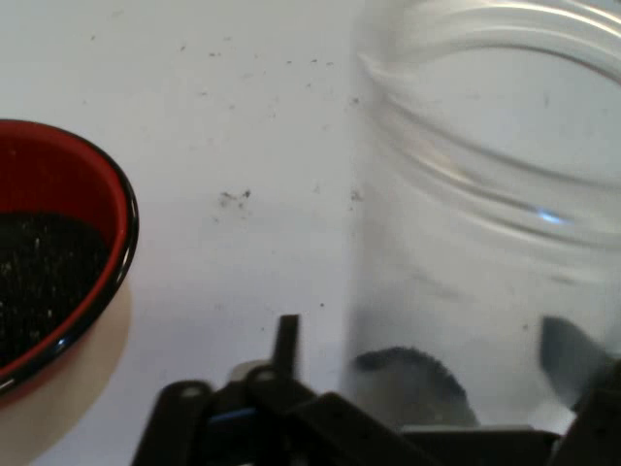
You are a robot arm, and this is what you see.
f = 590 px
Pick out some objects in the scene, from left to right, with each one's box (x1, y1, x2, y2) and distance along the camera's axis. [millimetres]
red bowl: [0, 119, 139, 395]; 280 mm
clear glass jar: [343, 0, 621, 431]; 314 mm

